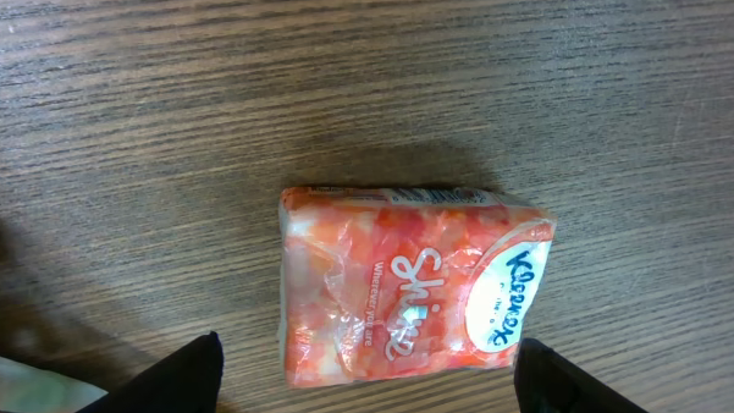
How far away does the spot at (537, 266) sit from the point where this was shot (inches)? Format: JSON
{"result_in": 4.4}
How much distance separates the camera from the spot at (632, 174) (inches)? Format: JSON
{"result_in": 5.5}
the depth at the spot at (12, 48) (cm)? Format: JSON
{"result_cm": 9.0}
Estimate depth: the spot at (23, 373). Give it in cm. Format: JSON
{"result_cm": 10.9}
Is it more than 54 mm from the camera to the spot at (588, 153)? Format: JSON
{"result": true}
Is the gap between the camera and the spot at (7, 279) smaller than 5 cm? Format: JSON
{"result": false}
